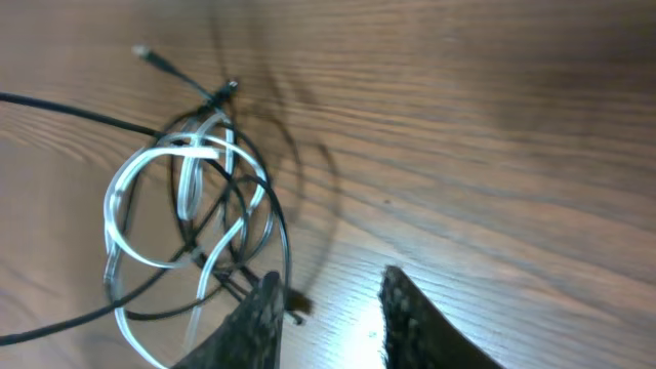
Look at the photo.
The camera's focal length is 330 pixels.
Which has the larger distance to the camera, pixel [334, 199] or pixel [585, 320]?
pixel [334, 199]

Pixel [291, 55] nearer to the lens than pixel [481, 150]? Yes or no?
no

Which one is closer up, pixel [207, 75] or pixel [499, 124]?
pixel [499, 124]

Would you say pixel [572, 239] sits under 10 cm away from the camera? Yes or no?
no

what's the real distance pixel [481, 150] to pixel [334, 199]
10.1 cm

